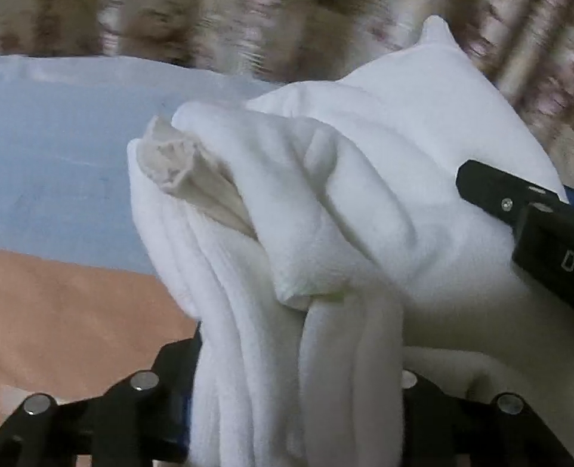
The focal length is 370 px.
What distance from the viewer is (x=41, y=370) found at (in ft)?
0.435

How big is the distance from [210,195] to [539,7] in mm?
636

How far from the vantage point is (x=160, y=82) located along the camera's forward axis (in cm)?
29.8

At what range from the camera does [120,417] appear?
0.063 meters

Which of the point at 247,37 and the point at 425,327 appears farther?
the point at 247,37

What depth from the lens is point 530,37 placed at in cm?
44.2

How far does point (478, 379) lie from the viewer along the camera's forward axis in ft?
0.318

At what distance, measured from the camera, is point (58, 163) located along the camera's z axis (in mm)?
206

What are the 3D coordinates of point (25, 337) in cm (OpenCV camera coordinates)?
(-12.4, 5.2, 13.9)

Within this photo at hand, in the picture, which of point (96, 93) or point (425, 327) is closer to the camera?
point (425, 327)

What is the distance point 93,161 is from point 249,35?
32.8 cm

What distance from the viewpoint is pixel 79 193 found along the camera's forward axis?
198 millimetres

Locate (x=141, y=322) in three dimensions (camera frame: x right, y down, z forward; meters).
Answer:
(-0.070, 0.044, 0.166)

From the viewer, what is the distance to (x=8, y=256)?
159 millimetres

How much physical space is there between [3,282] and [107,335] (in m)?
0.067

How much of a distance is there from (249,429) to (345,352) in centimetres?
2.6

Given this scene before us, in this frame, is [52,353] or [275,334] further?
[52,353]
